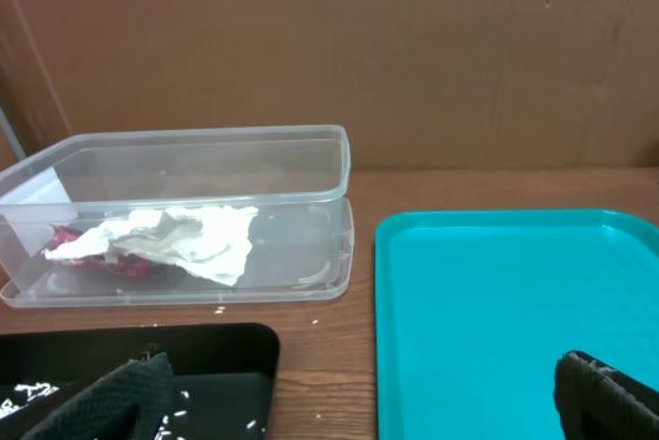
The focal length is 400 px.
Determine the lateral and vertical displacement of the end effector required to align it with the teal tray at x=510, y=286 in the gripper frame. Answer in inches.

Right: 5.3 inches, down: 5.6 inches

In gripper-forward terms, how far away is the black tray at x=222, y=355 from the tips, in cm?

14.4 centimeters

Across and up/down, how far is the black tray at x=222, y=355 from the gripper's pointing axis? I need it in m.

Left: 0.101 meters, down: 0.136 meters

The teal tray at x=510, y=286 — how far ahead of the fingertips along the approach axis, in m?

0.238 meters

